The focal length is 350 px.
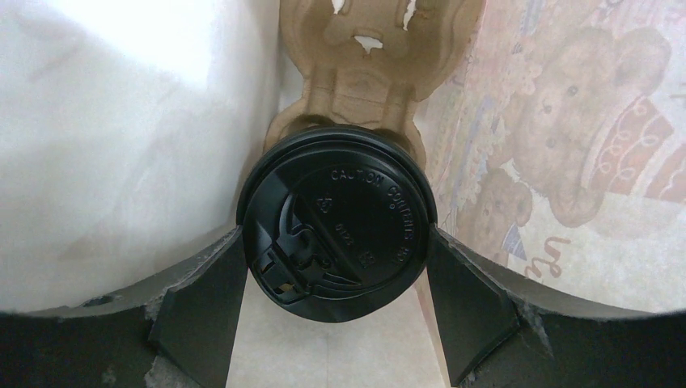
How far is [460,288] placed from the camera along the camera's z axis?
10.4 centimetres

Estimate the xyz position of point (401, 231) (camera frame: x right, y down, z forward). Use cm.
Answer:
(2.4, 1.5, 14.1)

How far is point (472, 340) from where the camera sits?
3.73 inches

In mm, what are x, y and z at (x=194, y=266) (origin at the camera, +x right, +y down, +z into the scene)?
(-42, 20, 99)

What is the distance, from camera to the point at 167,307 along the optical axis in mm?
76

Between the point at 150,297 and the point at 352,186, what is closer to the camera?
the point at 150,297

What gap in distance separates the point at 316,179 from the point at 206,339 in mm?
66

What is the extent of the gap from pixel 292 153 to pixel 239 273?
49 millimetres

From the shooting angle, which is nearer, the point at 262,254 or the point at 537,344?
the point at 537,344

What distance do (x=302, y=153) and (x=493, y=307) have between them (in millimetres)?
83

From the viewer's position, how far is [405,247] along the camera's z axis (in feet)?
0.468

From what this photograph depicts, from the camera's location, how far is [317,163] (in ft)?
0.437

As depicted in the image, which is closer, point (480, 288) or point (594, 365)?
point (594, 365)

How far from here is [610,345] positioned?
0.049 metres

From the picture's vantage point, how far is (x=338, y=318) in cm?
15.3

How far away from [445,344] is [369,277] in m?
0.040

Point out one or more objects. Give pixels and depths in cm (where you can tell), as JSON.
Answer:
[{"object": "black lidded takeout coffee cup", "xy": [340, 218], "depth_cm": 14.0}, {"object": "brown pulp carrier", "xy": [364, 73]}]

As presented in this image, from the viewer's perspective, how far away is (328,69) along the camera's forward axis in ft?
0.513
